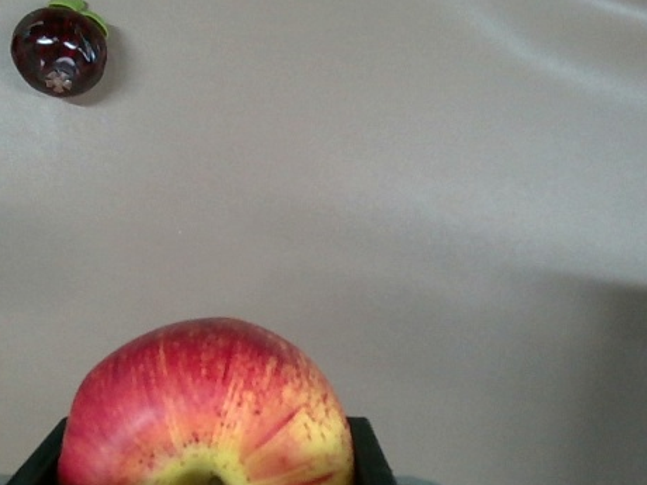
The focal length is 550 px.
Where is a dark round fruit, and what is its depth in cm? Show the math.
Pixel: (56, 41)
Edge pixels: (11, 51), (106, 51)
Span in pixels = 106 - 11 = 95 px
True span ≈ 6.1 cm
Distance from the camera = focal length × true span / span in pixels = 550 × 6.1 / 95 = 35.3 cm
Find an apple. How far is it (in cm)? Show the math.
Pixel: (207, 456)
Edge pixels: (62, 449), (352, 449)
Span in pixels = 352 - 62 = 290 px
True span ≈ 6.5 cm
Distance from the camera = focal length × true span / span in pixels = 550 × 6.5 / 290 = 12.3 cm
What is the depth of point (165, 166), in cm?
41.8
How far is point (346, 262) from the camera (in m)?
0.441
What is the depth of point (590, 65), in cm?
43.1
